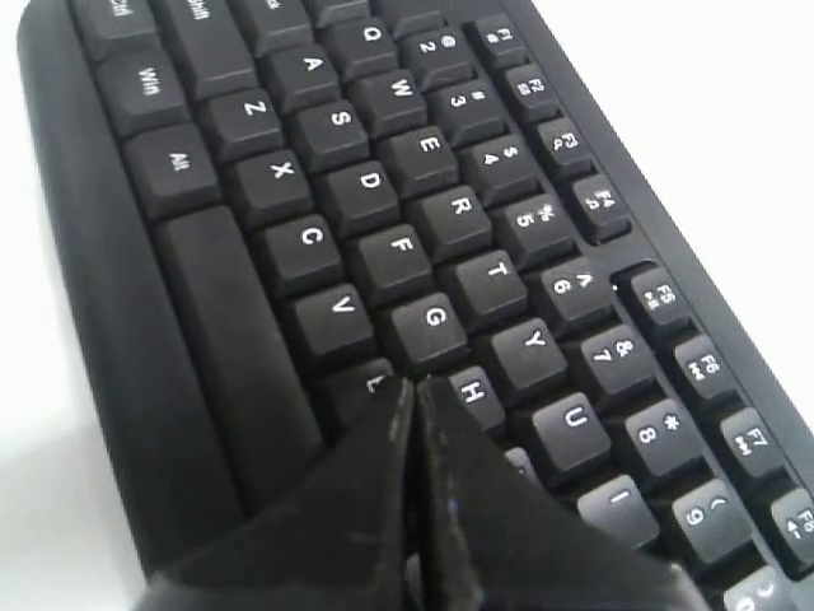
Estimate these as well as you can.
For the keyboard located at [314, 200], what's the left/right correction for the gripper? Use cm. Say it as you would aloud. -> two centimetres left
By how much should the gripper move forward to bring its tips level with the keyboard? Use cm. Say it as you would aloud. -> five centimetres
